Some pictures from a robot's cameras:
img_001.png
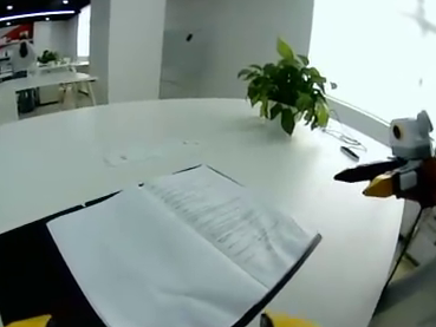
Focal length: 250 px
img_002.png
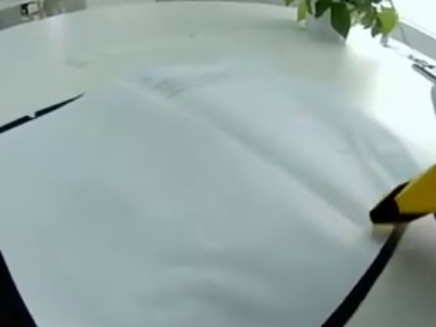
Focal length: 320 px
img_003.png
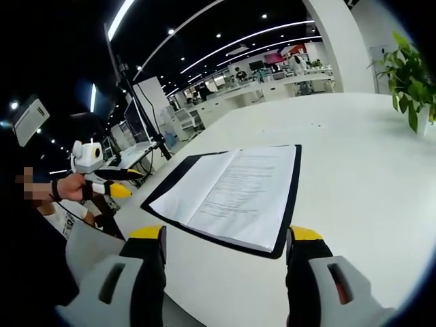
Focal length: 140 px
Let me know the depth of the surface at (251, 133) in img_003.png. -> 59 cm.
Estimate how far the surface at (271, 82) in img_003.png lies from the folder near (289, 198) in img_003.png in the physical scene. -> 296 cm.
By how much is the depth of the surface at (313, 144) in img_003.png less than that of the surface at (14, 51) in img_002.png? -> 15 cm.
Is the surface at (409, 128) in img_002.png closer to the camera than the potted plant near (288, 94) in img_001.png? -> Yes.
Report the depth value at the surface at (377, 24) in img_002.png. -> 81 cm.
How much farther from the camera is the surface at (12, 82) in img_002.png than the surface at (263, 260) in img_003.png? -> 18 cm.
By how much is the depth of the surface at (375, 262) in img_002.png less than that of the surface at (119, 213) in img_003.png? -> 29 cm.
